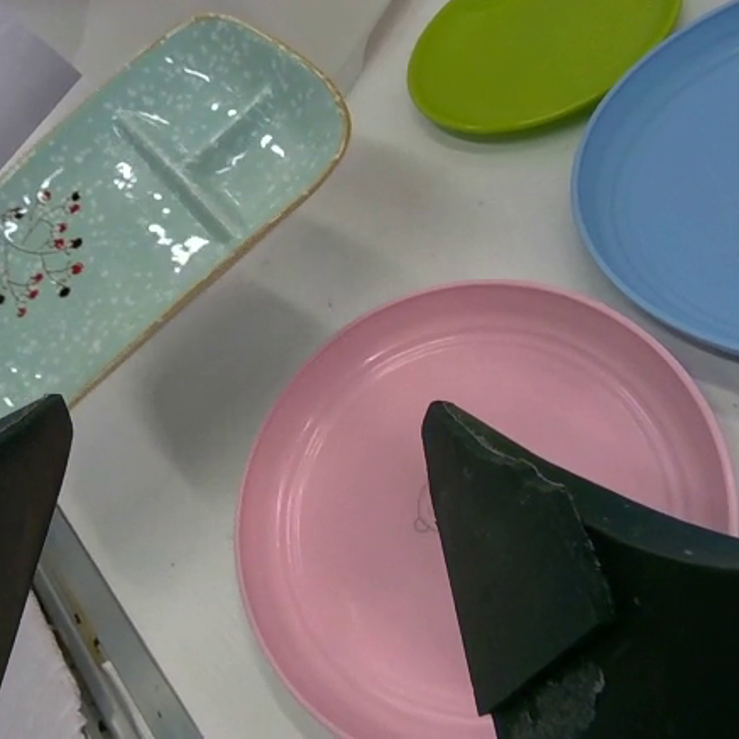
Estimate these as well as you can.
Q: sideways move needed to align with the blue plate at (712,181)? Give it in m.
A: 0.201 right
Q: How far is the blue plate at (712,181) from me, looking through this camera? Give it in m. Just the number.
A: 0.292
